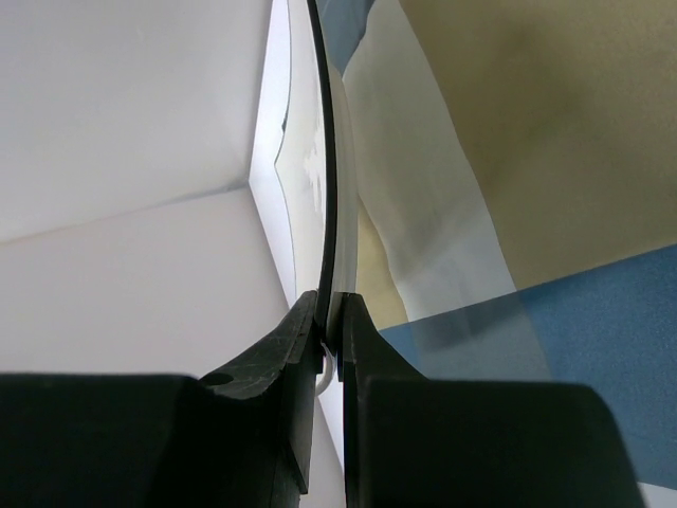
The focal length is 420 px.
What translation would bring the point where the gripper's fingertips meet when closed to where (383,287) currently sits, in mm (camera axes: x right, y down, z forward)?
(36, 12, 201)

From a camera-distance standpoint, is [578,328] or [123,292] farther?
[123,292]

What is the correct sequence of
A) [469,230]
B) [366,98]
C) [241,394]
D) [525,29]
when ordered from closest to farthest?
[241,394] → [525,29] → [469,230] → [366,98]

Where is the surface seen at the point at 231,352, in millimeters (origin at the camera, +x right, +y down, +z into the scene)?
(-218, 190, 773)

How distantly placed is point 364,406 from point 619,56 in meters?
0.15

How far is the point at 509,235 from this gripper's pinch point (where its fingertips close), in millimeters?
102

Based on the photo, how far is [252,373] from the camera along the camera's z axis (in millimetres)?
80

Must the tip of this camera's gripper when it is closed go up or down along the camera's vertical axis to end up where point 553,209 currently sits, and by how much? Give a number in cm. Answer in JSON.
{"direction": "up", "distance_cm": 3.7}

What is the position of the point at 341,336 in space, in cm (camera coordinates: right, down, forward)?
(-0.2, 2.7, 13.2)

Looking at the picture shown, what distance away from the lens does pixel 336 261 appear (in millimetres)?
132

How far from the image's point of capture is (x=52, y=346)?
701mm

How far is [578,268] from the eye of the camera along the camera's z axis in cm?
16.9

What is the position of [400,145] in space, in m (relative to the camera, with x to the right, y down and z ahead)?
(0.035, -0.069, 0.273)

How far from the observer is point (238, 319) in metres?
0.80

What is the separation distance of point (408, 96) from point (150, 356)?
2.240 ft

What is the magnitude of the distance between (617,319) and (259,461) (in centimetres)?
15.0

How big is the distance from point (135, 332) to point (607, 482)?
0.83m

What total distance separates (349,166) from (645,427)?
145 mm

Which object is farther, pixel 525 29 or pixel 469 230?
pixel 469 230

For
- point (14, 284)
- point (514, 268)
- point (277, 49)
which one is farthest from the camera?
point (14, 284)

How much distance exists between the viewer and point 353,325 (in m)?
0.11

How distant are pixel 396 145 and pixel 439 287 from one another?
9.8 centimetres

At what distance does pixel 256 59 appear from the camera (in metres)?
0.54

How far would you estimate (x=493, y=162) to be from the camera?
19.9 centimetres

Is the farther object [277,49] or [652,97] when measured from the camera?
[277,49]

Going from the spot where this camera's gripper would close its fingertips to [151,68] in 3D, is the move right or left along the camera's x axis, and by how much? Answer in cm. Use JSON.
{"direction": "left", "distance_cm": 22.8}

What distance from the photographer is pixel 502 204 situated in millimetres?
200
